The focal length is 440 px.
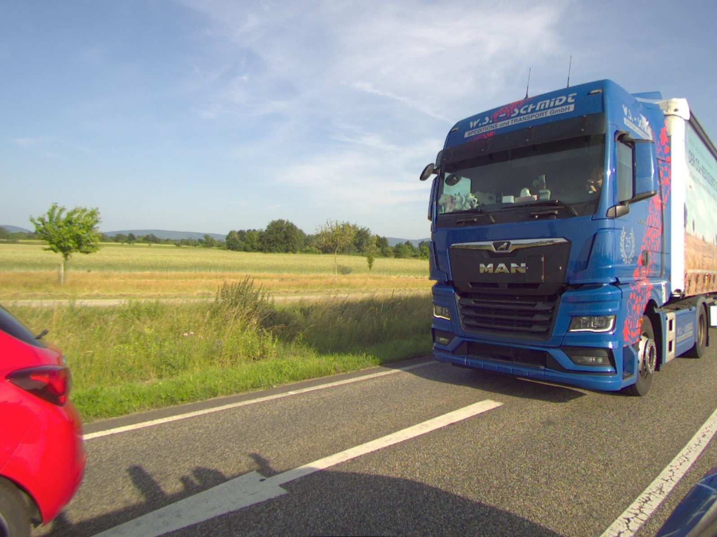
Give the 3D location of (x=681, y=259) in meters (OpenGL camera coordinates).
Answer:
(4.77, 0.13, -6.62)

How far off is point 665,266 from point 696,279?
133cm

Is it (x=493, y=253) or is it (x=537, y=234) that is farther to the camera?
(x=493, y=253)

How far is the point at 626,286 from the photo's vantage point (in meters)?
4.87

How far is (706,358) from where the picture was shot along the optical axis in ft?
25.3

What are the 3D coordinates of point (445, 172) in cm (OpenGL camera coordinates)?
(125, 132, -637)

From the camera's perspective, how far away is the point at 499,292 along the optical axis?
5638 millimetres

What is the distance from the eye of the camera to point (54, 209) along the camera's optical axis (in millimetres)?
23124

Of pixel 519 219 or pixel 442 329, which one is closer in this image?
pixel 519 219

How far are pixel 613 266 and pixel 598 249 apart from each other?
22 centimetres

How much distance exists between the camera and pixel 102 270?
1571 inches

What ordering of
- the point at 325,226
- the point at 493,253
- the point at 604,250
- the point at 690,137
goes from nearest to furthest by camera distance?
the point at 604,250, the point at 493,253, the point at 690,137, the point at 325,226

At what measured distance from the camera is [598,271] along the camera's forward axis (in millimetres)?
4709

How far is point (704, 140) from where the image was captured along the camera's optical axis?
7808mm

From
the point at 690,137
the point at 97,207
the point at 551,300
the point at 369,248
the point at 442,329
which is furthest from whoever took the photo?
the point at 369,248

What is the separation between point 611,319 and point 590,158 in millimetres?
2691

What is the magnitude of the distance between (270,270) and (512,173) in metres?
42.6

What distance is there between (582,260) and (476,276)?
1273 millimetres

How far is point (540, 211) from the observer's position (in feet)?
16.7

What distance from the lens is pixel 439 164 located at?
253 inches

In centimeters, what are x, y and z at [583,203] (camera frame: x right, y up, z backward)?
(243, 68, -482)

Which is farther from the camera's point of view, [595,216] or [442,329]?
[442,329]

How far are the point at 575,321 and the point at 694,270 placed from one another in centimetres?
356
